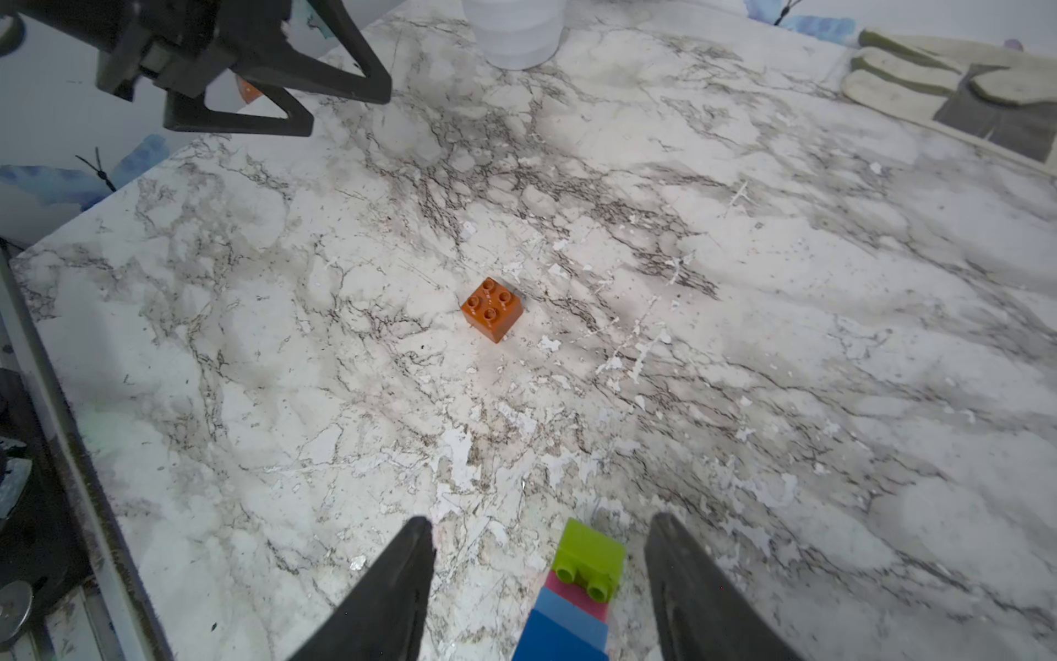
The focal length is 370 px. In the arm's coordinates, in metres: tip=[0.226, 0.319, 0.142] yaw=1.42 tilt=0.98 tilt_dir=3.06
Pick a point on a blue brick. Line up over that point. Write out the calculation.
Blue brick: pixel (555, 639)
Where the gripper would land: (552, 546)
Offset right in the image ≈ 0.002 m
Offset up in the image ≈ -0.029 m
Image right, in the arm's axes = (cos(yaw), sin(yaw)) = (cos(1.42), sin(1.42)) = (0.150, 0.989)
Image up, in the arm's axes = (-sin(yaw), cos(yaw)) = (-0.989, 0.150)
Move = offset right × image right + offset up × image up = 0.002 × (0.150, 0.989) + (-0.029) × (-0.989, 0.150) = (0.029, -0.002) m
Target = tip + move = (0.226, 0.319) + (0.029, -0.002) = (0.255, 0.317) m
Distance to move = √(0.029² + (-0.002)²) = 0.029 m
Already lined up (within 0.02 m)? 0.029 ≥ 0.02, so no
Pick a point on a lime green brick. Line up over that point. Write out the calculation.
Lime green brick: pixel (589, 558)
Where the gripper would land: (552, 546)
Offset right in the image ≈ 0.018 m
Offset up in the image ≈ -0.004 m
Image right, in the arm's axes = (cos(yaw), sin(yaw)) = (cos(1.42), sin(1.42)) = (0.150, 0.989)
Image up, in the arm's axes = (-sin(yaw), cos(yaw)) = (-0.989, 0.150)
Move = offset right × image right + offset up × image up = 0.018 × (0.150, 0.989) + (-0.004) × (-0.989, 0.150) = (0.007, 0.017) m
Target = tip + move = (0.226, 0.319) + (0.007, 0.017) = (0.233, 0.336) m
Distance to move = √(0.007² + 0.017²) = 0.018 m
Already lined up (within 0.02 m)? 0.018 < 0.02, so yes
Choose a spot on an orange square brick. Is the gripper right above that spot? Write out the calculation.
Orange square brick: pixel (493, 308)
Where the gripper would land: (552, 546)
Offset right in the image ≈ -0.039 m
Offset up in the image ≈ 0.137 m
Image right, in the arm's axes = (cos(yaw), sin(yaw)) = (cos(1.42), sin(1.42)) = (0.150, 0.989)
Image up, in the arm's axes = (-sin(yaw), cos(yaw)) = (-0.989, 0.150)
Move = offset right × image right + offset up × image up = -0.039 × (0.150, 0.989) + 0.137 × (-0.989, 0.150) = (-0.141, -0.018) m
Target = tip + move = (0.226, 0.319) + (-0.141, -0.018) = (0.085, 0.301) m
Distance to move = √((-0.141)² + (-0.018)²) = 0.142 m
Lined up (within 0.02 m)? 0.142 ≥ 0.02, so no
